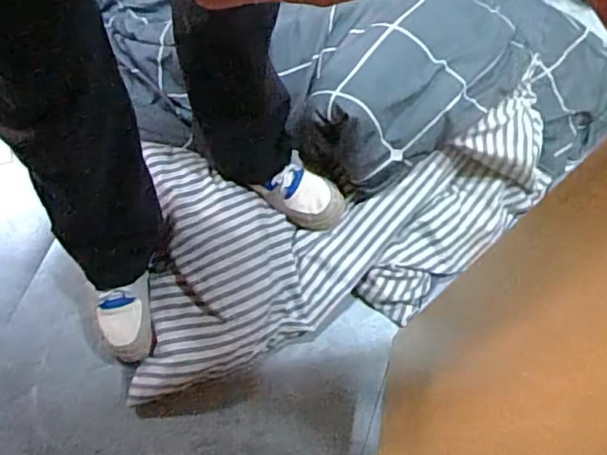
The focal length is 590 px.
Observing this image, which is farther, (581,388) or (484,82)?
(484,82)

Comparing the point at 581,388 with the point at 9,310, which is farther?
the point at 9,310

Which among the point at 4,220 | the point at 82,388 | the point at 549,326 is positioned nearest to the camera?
the point at 549,326

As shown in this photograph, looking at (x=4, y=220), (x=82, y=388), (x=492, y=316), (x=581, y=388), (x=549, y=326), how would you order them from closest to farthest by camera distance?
(x=581, y=388) < (x=549, y=326) < (x=492, y=316) < (x=82, y=388) < (x=4, y=220)

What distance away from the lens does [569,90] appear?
3.550ft

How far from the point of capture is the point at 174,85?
983 mm

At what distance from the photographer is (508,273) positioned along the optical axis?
18.12 inches

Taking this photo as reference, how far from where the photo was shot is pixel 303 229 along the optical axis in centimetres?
94.1

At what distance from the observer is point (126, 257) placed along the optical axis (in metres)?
0.87

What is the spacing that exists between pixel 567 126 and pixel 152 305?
769mm

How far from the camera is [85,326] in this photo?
0.91 metres

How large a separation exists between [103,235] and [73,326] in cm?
17.1

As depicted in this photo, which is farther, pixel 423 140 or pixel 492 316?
pixel 423 140

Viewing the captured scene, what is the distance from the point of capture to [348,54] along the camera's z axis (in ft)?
2.99

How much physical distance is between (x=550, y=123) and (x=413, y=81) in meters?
0.31

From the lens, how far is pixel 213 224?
2.957 feet

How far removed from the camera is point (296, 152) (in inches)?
36.65

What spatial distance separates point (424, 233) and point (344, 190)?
0.483ft

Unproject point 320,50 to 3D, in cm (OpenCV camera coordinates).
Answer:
(2.6, -28.0, 92.7)

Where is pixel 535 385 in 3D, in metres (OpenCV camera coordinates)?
(0.145, 0.099, 0.371)

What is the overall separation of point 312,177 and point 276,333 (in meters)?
0.25

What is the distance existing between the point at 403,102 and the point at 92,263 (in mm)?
520

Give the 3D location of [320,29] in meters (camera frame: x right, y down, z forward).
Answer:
(0.026, -0.313, 0.925)
